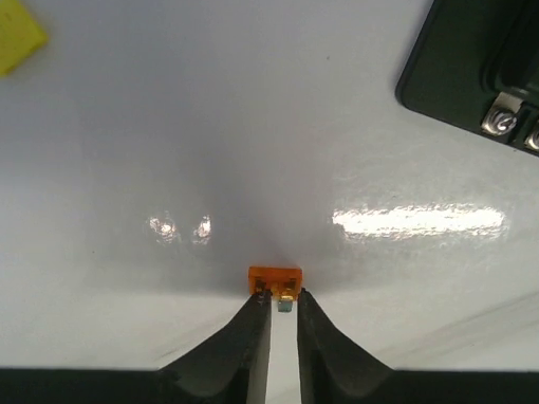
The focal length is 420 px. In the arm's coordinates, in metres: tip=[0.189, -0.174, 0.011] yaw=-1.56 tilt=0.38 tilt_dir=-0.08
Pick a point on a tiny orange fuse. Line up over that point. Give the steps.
Tiny orange fuse: pixel (281, 281)
Spot straight below the gripper: (265, 289)
Gap right in the picture ≈ 0.005 m
Gap up in the picture ≈ 0.006 m
Picture right, in the arm's axes = (cos(yaw), sin(yaw)) = (cos(-1.56), sin(-1.56)) = (0.011, -1.000)
Picture up, in the arm's axes = (-sin(yaw), cos(yaw)) = (1.000, 0.011)
Move = gap right · picture right + gap up · picture up = 0.005 · (0.011, -1.000) + 0.006 · (1.000, 0.011) = (0.006, -0.005) m
New position = tip + move = (0.189, -0.174) + (0.006, -0.005) = (0.195, -0.179) m
Length of the move = √(0.006² + (-0.005)²) = 0.008 m
Lined up already (within 0.02 m)? 0.008 < 0.02, so yes
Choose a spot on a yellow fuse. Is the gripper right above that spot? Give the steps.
Yellow fuse: pixel (4, 35)
Spot straight below the gripper: (265, 289)
Gap right in the picture ≈ -0.067 m
Gap up in the picture ≈ 0.085 m
Picture right, in the arm's axes = (cos(yaw), sin(yaw)) = (cos(-1.56), sin(-1.56)) = (0.011, -1.000)
Picture up, in the arm's axes = (-sin(yaw), cos(yaw)) = (1.000, 0.011)
Move = gap right · picture right + gap up · picture up = -0.067 · (0.011, -1.000) + 0.085 · (1.000, 0.011) = (0.084, 0.068) m
New position = tip + move = (0.189, -0.174) + (0.084, 0.068) = (0.273, -0.106) m
Length of the move = √(0.084² + 0.068²) = 0.108 m
Lined up (within 0.02 m)? 0.108 ≥ 0.02, so no
